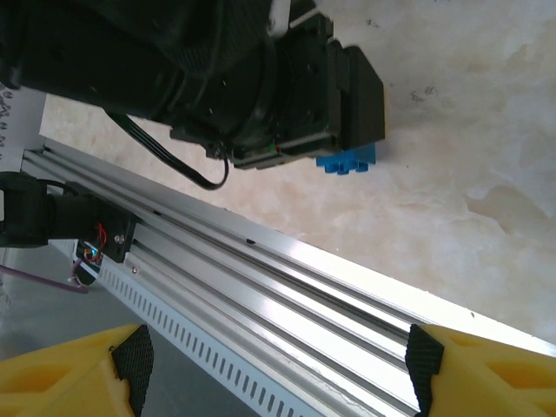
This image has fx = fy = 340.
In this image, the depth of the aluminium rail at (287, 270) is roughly 32 cm.
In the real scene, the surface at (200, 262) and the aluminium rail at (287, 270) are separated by 11 cm, point to point.
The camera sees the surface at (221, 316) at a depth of 36 cm.
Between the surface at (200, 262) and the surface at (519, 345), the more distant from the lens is the surface at (200, 262).
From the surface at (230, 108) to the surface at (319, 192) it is 16 cm.
